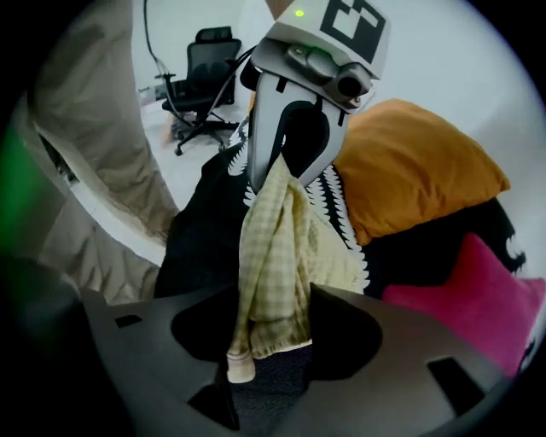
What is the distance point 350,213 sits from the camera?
0.862 feet

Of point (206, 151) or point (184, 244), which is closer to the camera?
point (184, 244)

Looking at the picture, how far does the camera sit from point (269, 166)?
104mm

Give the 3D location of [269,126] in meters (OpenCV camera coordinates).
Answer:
(-0.004, -0.073, 0.088)

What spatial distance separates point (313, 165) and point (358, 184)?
19.9 centimetres

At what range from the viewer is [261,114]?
8.2 centimetres

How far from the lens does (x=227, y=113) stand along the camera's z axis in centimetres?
107.6

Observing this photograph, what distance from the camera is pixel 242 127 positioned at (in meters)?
0.420

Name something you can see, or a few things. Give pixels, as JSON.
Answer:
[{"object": "black office chair", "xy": [205, 65]}]

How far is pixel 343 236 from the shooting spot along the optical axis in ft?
0.801

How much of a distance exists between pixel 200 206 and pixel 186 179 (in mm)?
823

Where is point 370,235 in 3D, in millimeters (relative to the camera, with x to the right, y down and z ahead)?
(203, 32, 233)

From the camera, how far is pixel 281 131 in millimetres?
93

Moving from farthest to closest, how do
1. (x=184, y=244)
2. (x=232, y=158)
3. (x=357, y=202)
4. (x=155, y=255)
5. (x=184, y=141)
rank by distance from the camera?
(x=184, y=141)
(x=155, y=255)
(x=232, y=158)
(x=357, y=202)
(x=184, y=244)

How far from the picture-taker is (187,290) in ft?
0.519

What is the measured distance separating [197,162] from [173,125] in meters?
0.686

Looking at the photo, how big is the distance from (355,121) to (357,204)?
0.351 meters

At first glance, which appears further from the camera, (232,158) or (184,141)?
(184,141)
